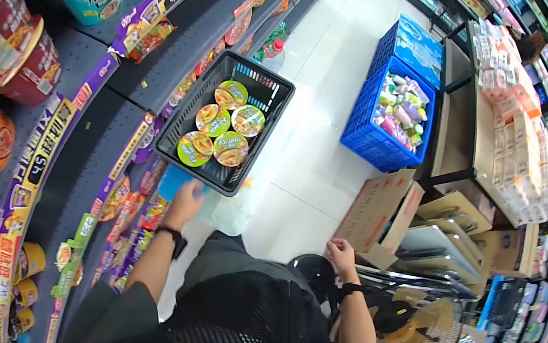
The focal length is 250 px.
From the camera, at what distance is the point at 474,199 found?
1214 mm

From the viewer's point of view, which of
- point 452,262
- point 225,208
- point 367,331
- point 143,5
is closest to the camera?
point 143,5

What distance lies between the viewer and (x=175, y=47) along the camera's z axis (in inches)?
24.01

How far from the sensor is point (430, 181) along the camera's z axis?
4.319ft

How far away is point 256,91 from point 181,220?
646 mm

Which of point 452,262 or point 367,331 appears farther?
point 452,262

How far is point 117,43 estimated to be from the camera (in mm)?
302

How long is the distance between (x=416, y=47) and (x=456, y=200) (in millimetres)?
1198

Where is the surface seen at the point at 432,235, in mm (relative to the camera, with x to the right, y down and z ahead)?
(883, 353, 1138)

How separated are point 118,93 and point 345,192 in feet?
4.763

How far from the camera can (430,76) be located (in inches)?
60.01

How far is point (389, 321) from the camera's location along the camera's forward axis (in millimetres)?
598

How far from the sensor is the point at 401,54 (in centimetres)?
150.7

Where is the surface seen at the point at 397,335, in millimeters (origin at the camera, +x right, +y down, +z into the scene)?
(365, 482, 541)

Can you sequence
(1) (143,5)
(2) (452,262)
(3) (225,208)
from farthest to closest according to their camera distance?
(2) (452,262) → (3) (225,208) → (1) (143,5)

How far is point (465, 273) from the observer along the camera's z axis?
112.4 cm

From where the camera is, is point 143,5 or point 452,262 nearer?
point 143,5

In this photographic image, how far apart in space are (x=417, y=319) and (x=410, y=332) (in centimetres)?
21.8

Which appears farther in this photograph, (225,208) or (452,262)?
(452,262)

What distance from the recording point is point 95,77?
11.68 inches

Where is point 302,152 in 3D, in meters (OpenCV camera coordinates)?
(0.190, -0.125, 1.628)

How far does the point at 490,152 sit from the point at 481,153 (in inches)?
3.96

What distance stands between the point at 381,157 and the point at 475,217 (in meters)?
0.821
